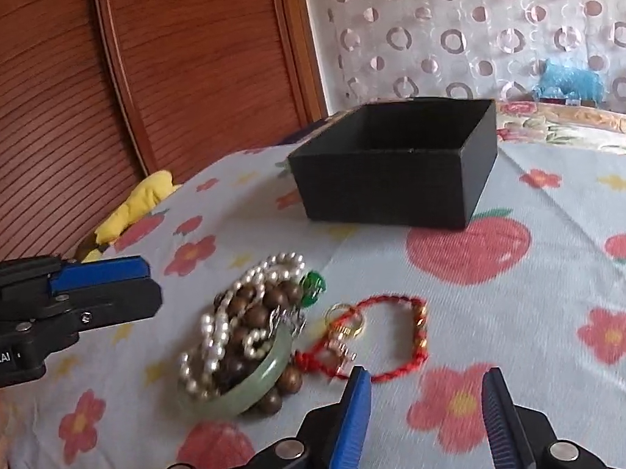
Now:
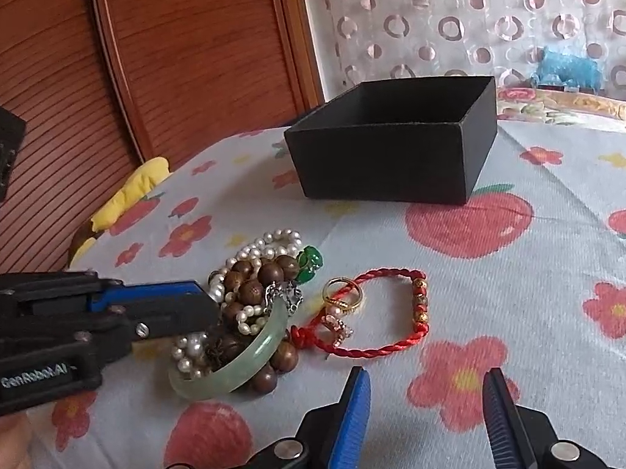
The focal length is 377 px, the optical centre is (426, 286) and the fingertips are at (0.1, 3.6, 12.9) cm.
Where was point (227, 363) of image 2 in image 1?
[234, 386]
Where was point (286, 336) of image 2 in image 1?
[291, 360]
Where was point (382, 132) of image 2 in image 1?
[383, 158]
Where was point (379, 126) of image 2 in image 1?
[381, 153]
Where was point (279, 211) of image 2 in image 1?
[283, 233]
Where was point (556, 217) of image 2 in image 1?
[554, 242]
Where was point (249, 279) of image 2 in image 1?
[254, 303]
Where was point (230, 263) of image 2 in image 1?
[235, 287]
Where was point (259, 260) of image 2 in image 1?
[263, 284]
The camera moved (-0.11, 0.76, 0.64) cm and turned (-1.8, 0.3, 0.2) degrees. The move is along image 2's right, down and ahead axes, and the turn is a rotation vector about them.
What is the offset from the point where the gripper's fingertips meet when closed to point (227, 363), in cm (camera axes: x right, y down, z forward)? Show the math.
In image 1: (234, 386)
Lens distortion: too large to triangulate
Estimated depth ≈ 14.5 cm
Right of the camera ≈ -8.7 cm
Down from the camera ≈ 3.4 cm
From the fingertips = (right, down, depth) - fingertips = (-8.7, 3.4, 14.5) - (0.1, 3.6, 12.9) = (-8.8, -0.2, 1.6) cm
If I closed now, would that point be between the fingertips? no
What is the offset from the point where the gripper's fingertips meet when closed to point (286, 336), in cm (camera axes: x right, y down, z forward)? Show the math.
In image 1: (291, 360)
Lens distortion: too large to triangulate
Estimated depth ≈ 16.3 cm
Right of the camera ≈ -6.4 cm
Down from the camera ≈ 2.3 cm
From the fingertips = (right, down, depth) - fingertips = (-6.4, 2.3, 16.3) - (0.1, 3.6, 12.9) = (-6.5, -1.3, 3.4) cm
If I closed now, would that point be between the fingertips? no
